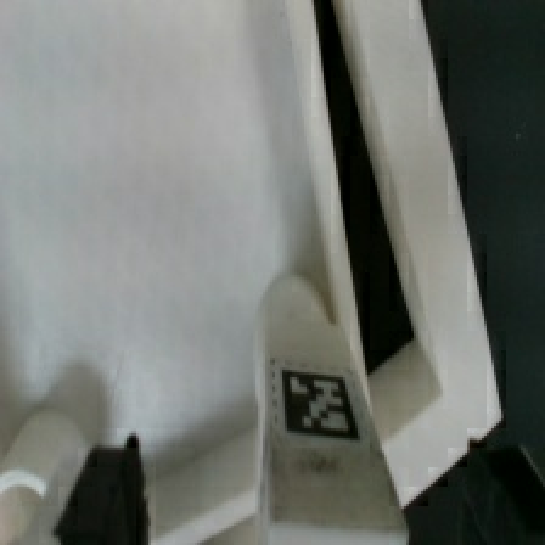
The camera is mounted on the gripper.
<question>Is the gap between the camera and the surface at (x=32, y=71) smaller than 60 mm?
1. Yes
2. No</question>
<answer>2</answer>
<question>Estimate the camera's range to the surface at (x=232, y=166).
1. 257 mm
2. 156 mm
3. 95 mm
4. 423 mm</question>
<answer>2</answer>
<question>Tell me whether the surface at (x=244, y=69) is closer to the camera than the surface at (x=232, y=414).
1. Yes
2. No</question>
<answer>1</answer>
<question>the depth at the surface at (x=281, y=271)?
1. 369 mm
2. 247 mm
3. 551 mm
4. 165 mm</question>
<answer>4</answer>
